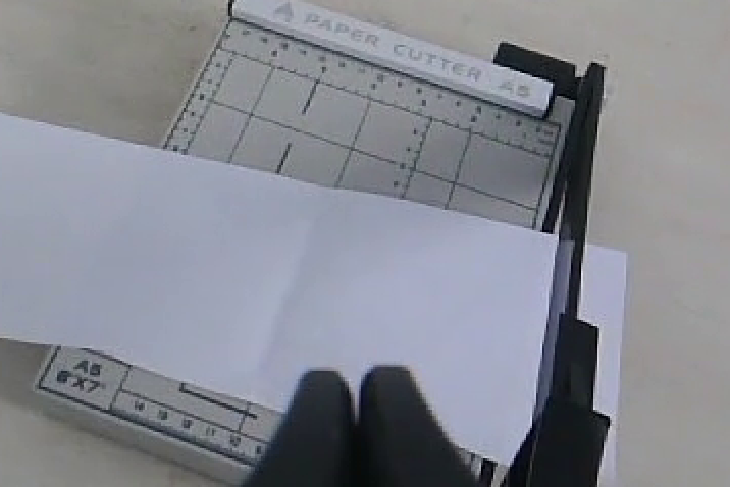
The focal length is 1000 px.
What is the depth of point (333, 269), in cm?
43.8
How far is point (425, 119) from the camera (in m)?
0.483
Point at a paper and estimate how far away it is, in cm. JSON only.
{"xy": [223, 276], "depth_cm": 43.2}
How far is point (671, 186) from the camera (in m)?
0.522
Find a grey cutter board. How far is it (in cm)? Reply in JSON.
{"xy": [282, 102], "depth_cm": 48.1}
